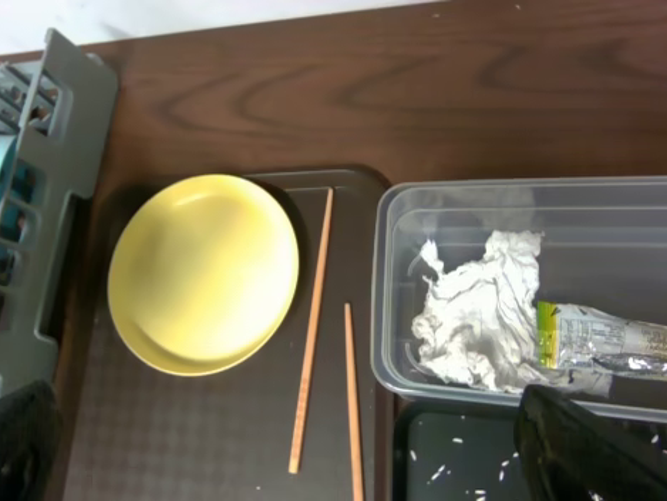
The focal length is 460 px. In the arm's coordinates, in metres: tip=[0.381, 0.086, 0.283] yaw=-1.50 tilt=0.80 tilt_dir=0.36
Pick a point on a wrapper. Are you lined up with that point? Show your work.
Wrapper: at (627, 342)
Going straight down, the gripper lands at: (386, 417)
Offset right in the picture ≈ 0.161 m
Offset up in the picture ≈ 0.048 m
Picture right, in the arm's axes = (cos(yaw), sin(yaw)) = (cos(-1.50), sin(-1.50)) = (0.071, -0.997)
Picture up, in the arm's axes = (-sin(yaw), cos(yaw)) = (0.997, 0.071)
Move = offset right · picture right + offset up · picture up = 0.161 · (0.071, -0.997) + 0.048 · (0.997, 0.071) = (0.059, -0.157) m
Target = tip + move = (0.381, 0.086) + (0.059, -0.157) = (0.440, -0.071) m
Length of the move = √(0.059² + (-0.157)²) = 0.168 m
Lined up (within 0.02 m)? 0.168 ≥ 0.02, so no
